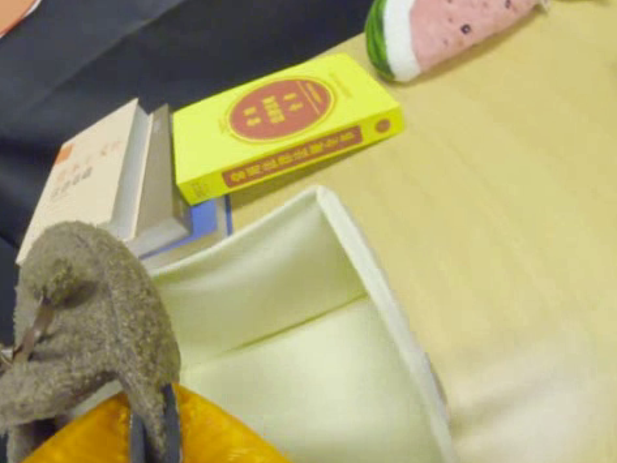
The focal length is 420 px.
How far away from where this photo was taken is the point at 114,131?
0.55 metres

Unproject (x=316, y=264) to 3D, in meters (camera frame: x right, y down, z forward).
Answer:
(0.006, 0.025, 0.290)

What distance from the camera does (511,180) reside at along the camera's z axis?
38.3cm

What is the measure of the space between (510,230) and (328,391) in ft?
0.72

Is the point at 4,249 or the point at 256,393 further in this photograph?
the point at 4,249

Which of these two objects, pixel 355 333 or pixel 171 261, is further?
pixel 171 261

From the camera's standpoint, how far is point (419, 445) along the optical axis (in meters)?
0.25

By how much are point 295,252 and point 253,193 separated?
0.802ft

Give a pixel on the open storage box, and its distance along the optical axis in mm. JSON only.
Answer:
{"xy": [355, 301], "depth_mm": 351}

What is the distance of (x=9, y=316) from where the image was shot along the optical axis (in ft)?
2.66

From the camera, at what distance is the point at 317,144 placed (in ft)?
1.52

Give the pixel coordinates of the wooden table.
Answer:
(577,275)

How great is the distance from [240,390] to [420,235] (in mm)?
222

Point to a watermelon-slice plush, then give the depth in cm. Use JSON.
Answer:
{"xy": [454, 7], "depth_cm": 44.6}

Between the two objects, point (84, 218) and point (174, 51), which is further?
point (174, 51)

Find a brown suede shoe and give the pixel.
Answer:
[81,333]

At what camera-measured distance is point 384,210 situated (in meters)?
0.42

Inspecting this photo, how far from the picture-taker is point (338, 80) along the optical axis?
51.9 centimetres

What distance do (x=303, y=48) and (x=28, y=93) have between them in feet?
1.80

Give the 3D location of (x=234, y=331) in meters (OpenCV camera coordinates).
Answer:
(-0.056, 0.094, 0.329)

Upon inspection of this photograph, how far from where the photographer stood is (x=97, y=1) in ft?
1.83

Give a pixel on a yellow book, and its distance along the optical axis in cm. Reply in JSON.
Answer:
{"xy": [283, 121], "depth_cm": 48.0}
